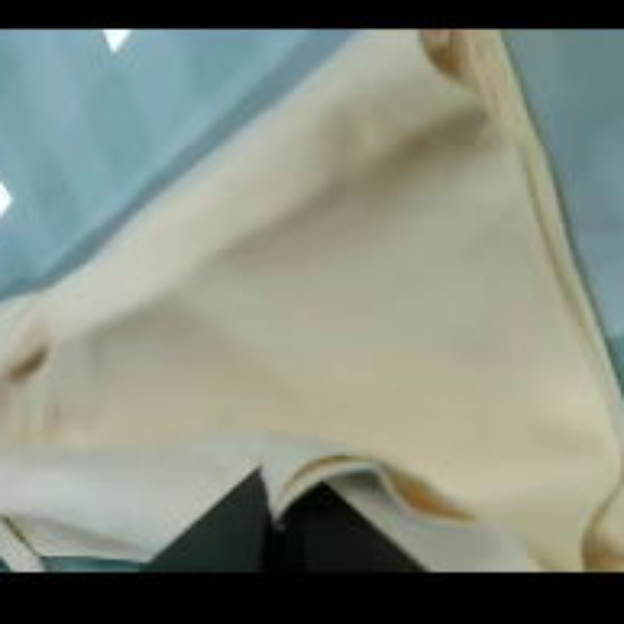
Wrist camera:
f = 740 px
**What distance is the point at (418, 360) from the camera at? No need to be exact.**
23 cm.

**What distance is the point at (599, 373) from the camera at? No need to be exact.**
20 cm.

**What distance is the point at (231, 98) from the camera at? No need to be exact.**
27 cm.

